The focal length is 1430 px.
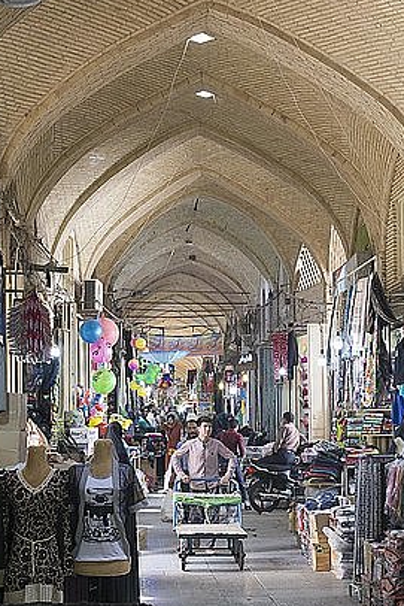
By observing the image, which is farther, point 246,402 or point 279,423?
point 246,402

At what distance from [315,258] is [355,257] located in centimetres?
268

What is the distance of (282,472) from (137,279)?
70.1ft

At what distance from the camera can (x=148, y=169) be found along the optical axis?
21905mm

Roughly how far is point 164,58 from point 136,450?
289 inches

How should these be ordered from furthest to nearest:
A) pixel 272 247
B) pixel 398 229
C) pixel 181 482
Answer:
pixel 272 247, pixel 398 229, pixel 181 482

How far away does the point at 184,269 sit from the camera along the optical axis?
39.5 meters

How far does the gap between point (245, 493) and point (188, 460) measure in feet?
9.45

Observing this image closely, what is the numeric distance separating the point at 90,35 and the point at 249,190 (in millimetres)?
9094

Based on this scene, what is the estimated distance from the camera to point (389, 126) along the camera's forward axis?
14986 mm

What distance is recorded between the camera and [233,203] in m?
24.0

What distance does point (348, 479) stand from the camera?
1354cm

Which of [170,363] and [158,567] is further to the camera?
[170,363]

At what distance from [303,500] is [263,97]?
189 inches

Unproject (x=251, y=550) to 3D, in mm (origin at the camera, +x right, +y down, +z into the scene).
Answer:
(491, 2462, 14381)

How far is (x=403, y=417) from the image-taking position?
15.6m

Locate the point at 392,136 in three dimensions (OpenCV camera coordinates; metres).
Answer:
(2.03, -1.77, 15.18)

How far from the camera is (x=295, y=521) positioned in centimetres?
1579

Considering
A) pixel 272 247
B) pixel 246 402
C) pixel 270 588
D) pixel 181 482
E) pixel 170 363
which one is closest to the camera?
pixel 270 588

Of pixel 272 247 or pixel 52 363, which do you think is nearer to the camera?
pixel 52 363

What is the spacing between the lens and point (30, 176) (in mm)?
17343

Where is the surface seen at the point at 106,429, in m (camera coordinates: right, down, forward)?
(-1.09, 1.44, 16.46)

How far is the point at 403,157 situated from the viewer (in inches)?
608
